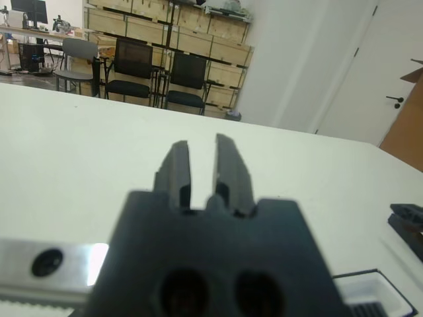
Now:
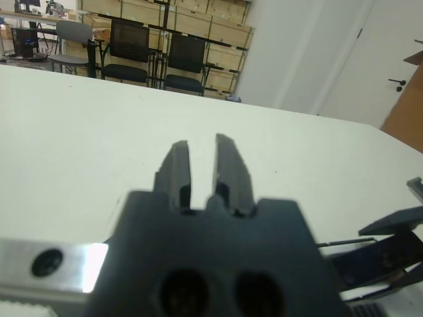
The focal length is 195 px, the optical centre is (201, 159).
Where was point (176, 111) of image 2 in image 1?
[178, 131]
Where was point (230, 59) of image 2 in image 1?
[230, 76]
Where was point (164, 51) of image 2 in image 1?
[167, 69]
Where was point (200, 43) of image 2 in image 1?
[201, 62]
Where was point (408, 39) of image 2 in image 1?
[405, 58]
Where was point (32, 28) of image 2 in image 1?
[38, 44]
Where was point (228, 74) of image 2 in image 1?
[228, 90]
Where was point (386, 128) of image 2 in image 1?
[385, 146]
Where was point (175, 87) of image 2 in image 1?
[177, 102]
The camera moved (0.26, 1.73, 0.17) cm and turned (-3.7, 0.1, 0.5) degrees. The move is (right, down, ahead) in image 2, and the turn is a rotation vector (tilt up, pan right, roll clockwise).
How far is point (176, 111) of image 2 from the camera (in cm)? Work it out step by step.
Same point in image 1: (178, 131)
Lens distortion: small
Corrected for the turn = (178, 131) rotated by (3.7, -0.1, -0.5) degrees = (177, 118)
Parallax in y = 118 - 111 = 7 px, too small to triangulate
Depth by eye ~ 45.0 cm
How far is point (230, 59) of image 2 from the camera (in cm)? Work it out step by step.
Same point in image 1: (230, 76)
Lens distortion: small
Corrected for the turn = (230, 76) rotated by (3.7, -0.1, -0.5) degrees = (230, 60)
Parallax in y = 60 - 59 = 1 px, too small to triangulate
Depth by eye ~ 224.1 cm
